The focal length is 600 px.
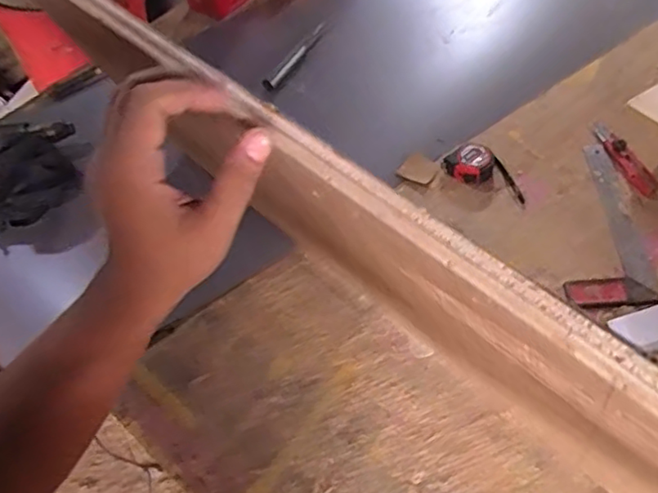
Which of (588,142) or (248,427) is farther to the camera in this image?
(588,142)

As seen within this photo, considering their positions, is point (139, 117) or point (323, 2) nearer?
point (139, 117)

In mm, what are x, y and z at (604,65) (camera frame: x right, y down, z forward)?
(511, -336, 1087)

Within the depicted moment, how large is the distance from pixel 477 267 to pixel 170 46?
11.57 inches

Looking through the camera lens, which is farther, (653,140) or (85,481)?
(85,481)

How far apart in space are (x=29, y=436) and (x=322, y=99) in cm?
97.8

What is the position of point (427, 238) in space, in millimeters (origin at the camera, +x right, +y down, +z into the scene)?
(53, -4, 325)

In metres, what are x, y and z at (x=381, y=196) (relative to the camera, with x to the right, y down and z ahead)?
(0.030, -0.029, 0.347)

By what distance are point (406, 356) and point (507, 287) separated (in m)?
0.510

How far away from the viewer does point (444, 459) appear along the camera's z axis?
27.89 inches

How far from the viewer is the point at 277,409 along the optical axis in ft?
2.559

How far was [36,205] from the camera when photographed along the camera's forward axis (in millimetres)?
987

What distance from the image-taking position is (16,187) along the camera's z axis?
1.005m

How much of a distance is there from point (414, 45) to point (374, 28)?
90 millimetres

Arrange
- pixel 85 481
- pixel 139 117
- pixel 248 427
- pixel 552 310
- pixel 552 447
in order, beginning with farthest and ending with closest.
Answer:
pixel 85 481, pixel 248 427, pixel 552 447, pixel 139 117, pixel 552 310

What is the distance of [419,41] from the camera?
1255 mm

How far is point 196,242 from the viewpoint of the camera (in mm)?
380

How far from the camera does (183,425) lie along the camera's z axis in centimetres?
78.5

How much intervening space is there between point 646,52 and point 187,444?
1.045m

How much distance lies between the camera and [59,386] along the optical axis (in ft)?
1.319

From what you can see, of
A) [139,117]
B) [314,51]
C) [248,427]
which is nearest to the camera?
[139,117]

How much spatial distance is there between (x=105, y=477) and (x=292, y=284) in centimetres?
109.7

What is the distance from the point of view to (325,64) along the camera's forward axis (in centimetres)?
124.2
